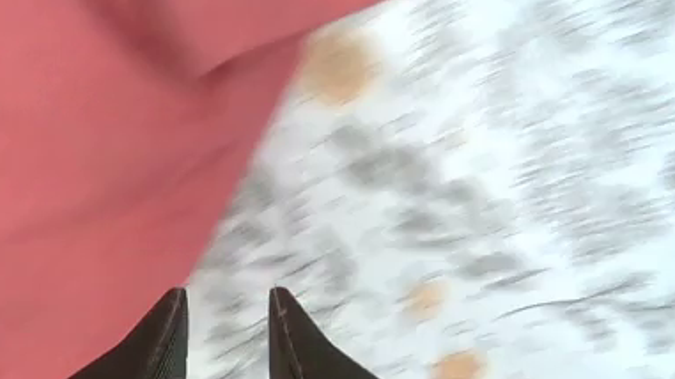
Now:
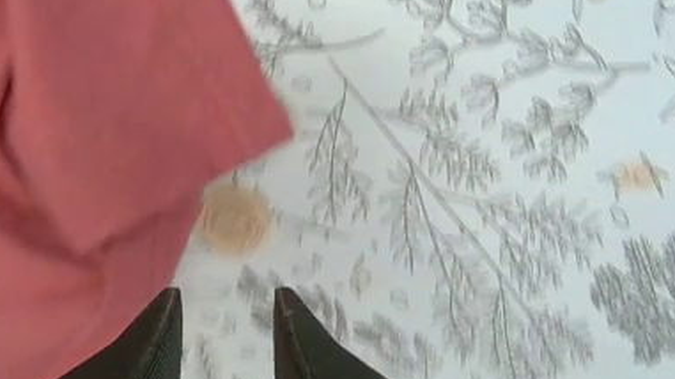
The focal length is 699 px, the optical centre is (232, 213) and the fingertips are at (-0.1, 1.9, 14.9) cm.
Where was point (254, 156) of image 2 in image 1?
[366, 7]
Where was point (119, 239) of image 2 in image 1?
[235, 68]
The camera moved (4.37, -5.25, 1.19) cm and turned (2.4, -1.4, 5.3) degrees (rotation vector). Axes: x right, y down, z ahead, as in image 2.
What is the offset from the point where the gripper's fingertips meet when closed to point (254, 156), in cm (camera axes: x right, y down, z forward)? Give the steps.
Same point in image 1: (366, 7)
Lens distortion: small
Without the rotation = (366, 7) rotated by (-2.4, 1.4, -5.3) degrees = (364, 25)
Shift in y = 25 - 156 = -131 px
Pixels from centre = 25 - 213 = -188 px
Depth = (focal length * move down - pixels from centre * move ahead) / shift = (699 * (-5.25) - (-188) * 1.19) / (-131) = (-3669.75 - (-223.72)) / (-131) = -3446.03 / (-131) = 26.3 cm
Right of the camera = (x - centre x) * depth / focal length = (254 - 232) * 26.3 / 699 = 0.8 cm
Down from the camera = (y - centre y) * depth / focal length = (156 - 213) * 26.3 / 699 = -2.1 cm
From the fingertips = (right, down, depth) - fingertips = (0.8, -2.1, 26.3) - (-0.1, 1.9, 14.9) = (0.9, -4.0, 11.4) cm
Between the fingers? no
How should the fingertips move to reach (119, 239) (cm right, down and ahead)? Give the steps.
Same point in image 1: (235, 68)
Lens distortion: small
Without the rotation = (235, 68) rotated by (-2.4, 1.4, -5.3) degrees = (240, 98)
Shift in y = 98 - 239 = -141 px
Pixels from centre = 98 - 213 = -115 px
Depth = (focal length * move down - pixels from centre * move ahead) / shift = (699 * (-5.25) - (-115) * 1.19) / (-141) = (-3669.75 - (-136.85)) / (-141) = -3532.9 / (-141) = 25.1 cm
Right of the camera = (x - centre x) * depth / focal length = (119 - 232) * 25.1 / 699 = -4.1 cm
Down from the camera = (y - centre y) * depth / focal length = (239 - 213) * 25.1 / 699 = 0.9 cm
From the fingertips = (right, down, depth) - fingertips = (-4.1, 0.9, 25.1) - (-0.1, 1.9, 14.9) = (-4.0, -1.0, 10.2) cm
Between the fingers? no
